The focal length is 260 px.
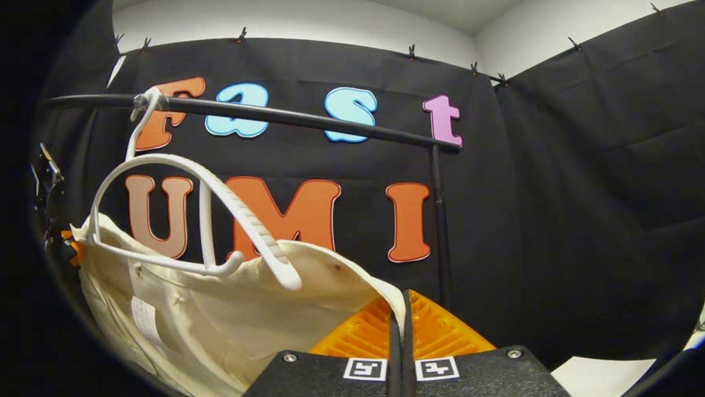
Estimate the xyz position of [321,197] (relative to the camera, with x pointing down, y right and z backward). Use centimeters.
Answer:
(-0.2, -9.7, -78.6)

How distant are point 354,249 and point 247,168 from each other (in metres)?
0.450

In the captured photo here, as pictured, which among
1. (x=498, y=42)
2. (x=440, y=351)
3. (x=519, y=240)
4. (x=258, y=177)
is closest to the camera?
(x=440, y=351)

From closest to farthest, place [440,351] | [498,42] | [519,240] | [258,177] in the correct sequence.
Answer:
[440,351] < [258,177] < [519,240] < [498,42]

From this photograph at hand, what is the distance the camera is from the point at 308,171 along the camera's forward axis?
2.632ft

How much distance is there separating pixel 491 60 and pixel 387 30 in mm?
974

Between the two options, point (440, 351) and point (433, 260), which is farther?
point (433, 260)

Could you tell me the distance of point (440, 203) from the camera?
37.3 cm

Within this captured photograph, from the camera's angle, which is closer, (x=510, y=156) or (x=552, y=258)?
(x=552, y=258)

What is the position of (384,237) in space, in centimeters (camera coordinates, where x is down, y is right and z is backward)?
(14.9, 10.4, -82.0)

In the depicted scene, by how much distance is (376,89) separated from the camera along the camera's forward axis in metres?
0.921

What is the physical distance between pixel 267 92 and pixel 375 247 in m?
0.736

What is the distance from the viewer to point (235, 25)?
124.0cm

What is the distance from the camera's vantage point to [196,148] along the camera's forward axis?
2.403ft

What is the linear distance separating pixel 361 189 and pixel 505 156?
0.748 m

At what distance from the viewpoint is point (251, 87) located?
0.814 meters

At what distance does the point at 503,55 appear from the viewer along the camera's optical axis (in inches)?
58.61

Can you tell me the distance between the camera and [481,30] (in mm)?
1693

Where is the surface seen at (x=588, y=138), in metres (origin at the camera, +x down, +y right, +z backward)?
(-0.243, 0.912, -0.622)

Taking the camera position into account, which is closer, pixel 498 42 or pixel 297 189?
pixel 297 189

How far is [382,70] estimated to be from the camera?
3.098 feet

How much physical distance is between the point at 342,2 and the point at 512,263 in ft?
8.058

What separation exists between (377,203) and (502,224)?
59.4 cm
